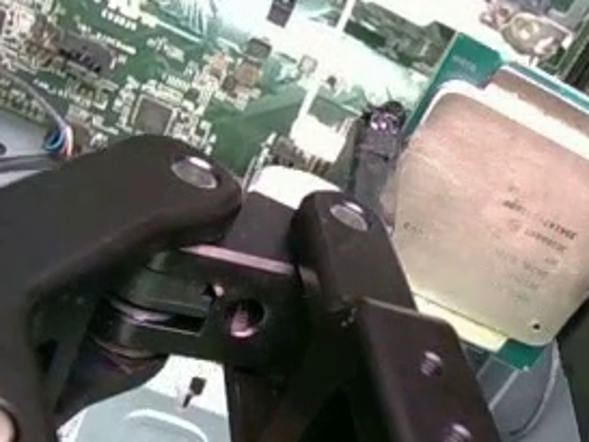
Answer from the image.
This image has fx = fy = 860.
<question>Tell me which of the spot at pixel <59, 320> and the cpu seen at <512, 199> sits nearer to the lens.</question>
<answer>spot at pixel <59, 320></answer>
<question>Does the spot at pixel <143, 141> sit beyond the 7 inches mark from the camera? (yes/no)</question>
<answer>no</answer>
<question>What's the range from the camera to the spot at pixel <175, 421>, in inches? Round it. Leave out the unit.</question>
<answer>10</answer>
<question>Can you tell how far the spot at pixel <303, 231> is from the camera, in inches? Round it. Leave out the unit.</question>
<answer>4</answer>
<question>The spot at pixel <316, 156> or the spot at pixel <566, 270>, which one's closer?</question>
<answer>spot at pixel <566, 270></answer>
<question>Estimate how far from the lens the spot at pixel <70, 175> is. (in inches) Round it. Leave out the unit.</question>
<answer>4</answer>
